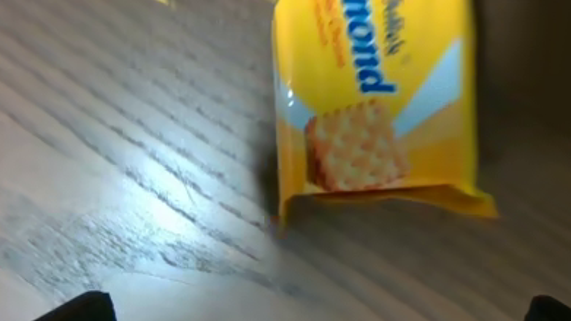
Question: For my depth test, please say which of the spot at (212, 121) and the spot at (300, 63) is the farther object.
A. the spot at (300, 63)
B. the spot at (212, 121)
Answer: B

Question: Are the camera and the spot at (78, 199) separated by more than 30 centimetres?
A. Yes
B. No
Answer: B

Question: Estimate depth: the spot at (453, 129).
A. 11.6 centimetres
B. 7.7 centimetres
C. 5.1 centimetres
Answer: A

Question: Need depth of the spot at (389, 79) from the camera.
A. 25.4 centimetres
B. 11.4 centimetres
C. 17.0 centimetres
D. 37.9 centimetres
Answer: B

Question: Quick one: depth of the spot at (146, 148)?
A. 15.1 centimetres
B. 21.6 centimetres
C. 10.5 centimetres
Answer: A

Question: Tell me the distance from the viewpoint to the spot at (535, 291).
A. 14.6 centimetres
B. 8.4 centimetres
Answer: A

